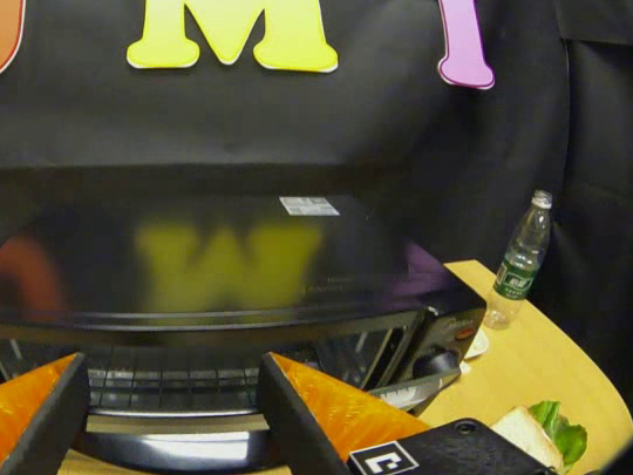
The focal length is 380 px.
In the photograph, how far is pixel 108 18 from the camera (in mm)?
395

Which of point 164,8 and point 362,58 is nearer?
point 164,8

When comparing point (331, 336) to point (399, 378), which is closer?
point (331, 336)

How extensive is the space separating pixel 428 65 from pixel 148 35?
0.486 metres

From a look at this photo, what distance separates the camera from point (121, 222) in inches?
9.89

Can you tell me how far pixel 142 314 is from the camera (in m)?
0.155

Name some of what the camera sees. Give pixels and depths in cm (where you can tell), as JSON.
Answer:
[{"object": "black electric oven", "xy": [186, 290], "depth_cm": 18.2}, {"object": "silver handle", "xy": [177, 450], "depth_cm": 21.9}, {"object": "water bottle", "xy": [524, 255]}]

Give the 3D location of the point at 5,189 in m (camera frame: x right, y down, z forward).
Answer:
(-0.455, -0.080, 0.410)

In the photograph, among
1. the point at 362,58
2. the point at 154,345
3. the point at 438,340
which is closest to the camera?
the point at 154,345

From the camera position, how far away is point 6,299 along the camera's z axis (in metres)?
0.136

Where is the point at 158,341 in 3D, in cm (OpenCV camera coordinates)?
(-6.7, 5.4, 15.0)

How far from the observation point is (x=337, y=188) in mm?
615

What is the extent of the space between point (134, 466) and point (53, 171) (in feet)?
1.527

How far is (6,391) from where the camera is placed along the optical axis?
3.27 inches

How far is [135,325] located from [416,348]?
0.154m

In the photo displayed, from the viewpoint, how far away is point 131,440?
21.4 cm

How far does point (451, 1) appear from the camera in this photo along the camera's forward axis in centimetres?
56.8

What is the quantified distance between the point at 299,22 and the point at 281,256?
0.479 m
